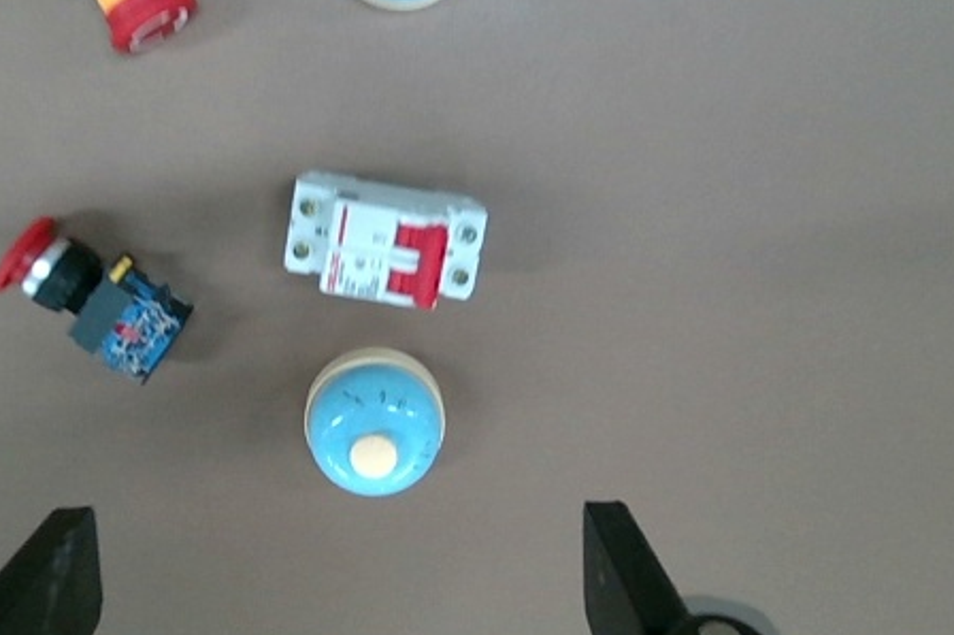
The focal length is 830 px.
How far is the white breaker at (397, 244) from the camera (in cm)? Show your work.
Real span ~ 7.5 cm
Endpoints: (290, 226), (477, 259)
Span in the image = sqrt((477 - 290)**2 + (259 - 226)**2) = 190 px
Depth = focal length * real span / span in the image = 830 * 7.5 / 190 = 32.8 cm
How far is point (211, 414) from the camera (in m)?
0.386
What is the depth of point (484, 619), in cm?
40.8
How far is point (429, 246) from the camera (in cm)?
30.0
